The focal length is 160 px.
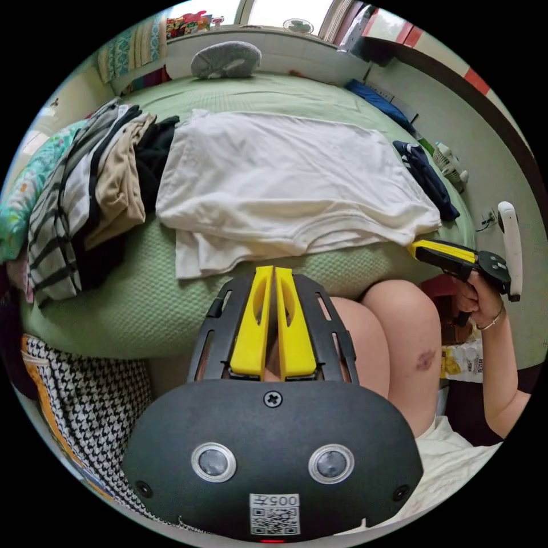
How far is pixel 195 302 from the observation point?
0.164 metres

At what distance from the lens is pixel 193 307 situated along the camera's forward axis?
0.536 ft

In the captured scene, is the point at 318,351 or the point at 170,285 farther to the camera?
the point at 170,285

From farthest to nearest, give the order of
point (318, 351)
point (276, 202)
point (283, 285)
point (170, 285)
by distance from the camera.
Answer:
1. point (276, 202)
2. point (170, 285)
3. point (283, 285)
4. point (318, 351)

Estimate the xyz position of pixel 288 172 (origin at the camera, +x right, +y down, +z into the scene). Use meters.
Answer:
(0.018, -0.153, 0.204)

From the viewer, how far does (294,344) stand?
2.84 inches

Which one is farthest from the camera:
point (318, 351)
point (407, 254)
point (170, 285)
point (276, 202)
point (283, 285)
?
point (407, 254)

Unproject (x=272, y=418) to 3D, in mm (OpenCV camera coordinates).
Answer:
(-1, 47, 41)

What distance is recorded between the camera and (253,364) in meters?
0.063

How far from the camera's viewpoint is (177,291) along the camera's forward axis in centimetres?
16.0

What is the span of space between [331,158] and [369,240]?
167mm

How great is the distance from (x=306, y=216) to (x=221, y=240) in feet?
0.356

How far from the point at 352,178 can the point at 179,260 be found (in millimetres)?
293

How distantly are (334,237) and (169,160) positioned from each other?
243 millimetres

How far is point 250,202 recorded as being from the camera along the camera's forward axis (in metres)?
0.179

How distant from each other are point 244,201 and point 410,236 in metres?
0.275

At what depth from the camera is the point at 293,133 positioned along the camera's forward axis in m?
0.233

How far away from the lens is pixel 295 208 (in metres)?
0.191

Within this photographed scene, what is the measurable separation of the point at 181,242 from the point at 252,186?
0.371 feet

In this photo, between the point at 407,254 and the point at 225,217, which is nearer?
the point at 225,217

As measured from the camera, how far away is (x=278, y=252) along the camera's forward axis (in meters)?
0.179

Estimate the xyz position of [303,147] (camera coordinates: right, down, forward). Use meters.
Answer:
(0.049, -0.231, 0.227)
